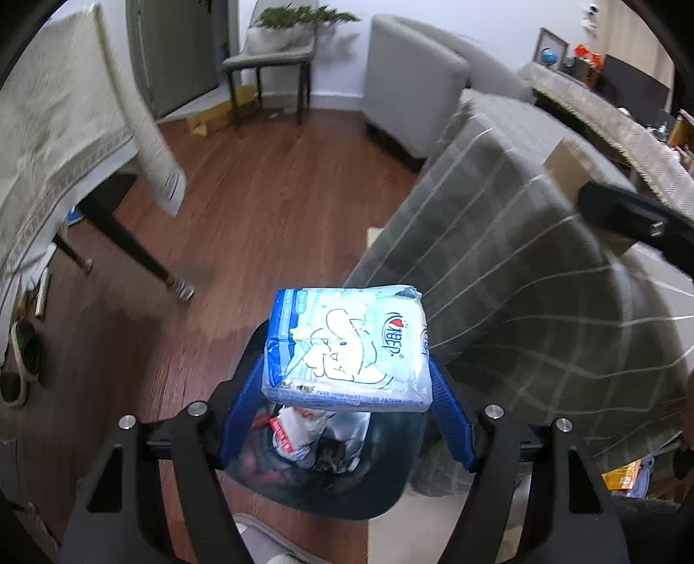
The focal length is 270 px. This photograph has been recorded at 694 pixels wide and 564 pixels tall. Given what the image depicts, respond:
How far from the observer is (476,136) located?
6.65 inches

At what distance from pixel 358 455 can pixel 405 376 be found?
46.9 cm

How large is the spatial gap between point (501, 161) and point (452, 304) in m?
0.136

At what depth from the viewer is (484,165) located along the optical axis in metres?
0.169

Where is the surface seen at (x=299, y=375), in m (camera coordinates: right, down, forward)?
(-0.019, 0.036, 0.105)

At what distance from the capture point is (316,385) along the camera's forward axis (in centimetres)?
10.3

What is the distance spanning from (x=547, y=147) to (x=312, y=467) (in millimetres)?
607

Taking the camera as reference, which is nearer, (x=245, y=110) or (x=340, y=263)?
(x=340, y=263)

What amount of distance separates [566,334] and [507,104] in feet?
1.014

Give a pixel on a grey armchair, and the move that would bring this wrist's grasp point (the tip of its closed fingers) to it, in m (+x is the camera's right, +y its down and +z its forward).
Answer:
[412, 78], offset (0.247, -0.792, 0.594)

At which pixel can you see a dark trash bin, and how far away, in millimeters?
[386,499], 230 millimeters

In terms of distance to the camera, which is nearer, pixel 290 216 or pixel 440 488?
pixel 440 488

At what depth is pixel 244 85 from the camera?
48.07 inches

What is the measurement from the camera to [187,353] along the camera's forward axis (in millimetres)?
552

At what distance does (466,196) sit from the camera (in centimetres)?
19.8

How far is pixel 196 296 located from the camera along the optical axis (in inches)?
25.14

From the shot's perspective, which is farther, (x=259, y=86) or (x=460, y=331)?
(x=259, y=86)

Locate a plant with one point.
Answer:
(273, 48)

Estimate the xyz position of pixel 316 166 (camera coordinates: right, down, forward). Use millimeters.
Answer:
(-112, -484, 990)

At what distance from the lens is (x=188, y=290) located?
0.620 metres
